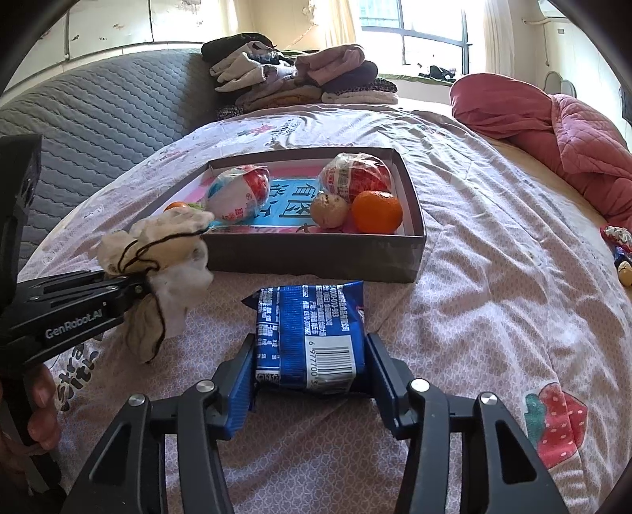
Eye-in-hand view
How wide is the blue packet at pixel x=310, y=329 where the fingers would close on it? Give it in cm.
=> 4.9cm
How far off is the blue packet at pixel x=310, y=329 from whoever took this picture? Give it in cm.
=> 10.9cm
If I'm looking through this camera, how far away is the bedsheet at pixel x=514, y=307? Give it in cm.
=> 12.8cm
What is the true 3D distance from the blue packet at pixel x=310, y=329 to the bedsheet at pixel x=514, y=307? Give it in cm.
=> 14.6cm
